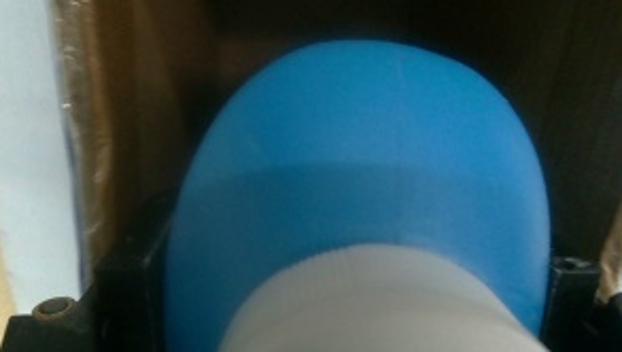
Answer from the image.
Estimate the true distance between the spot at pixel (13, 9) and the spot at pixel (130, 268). 20.5 cm
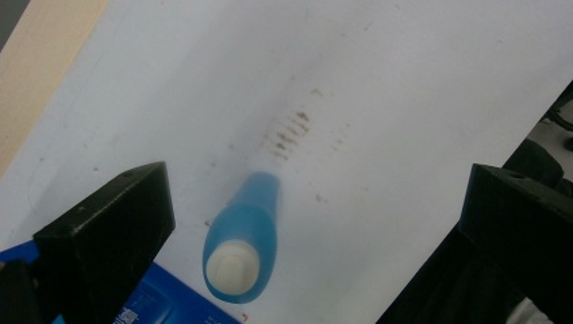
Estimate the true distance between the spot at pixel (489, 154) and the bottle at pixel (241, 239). 33.2 cm
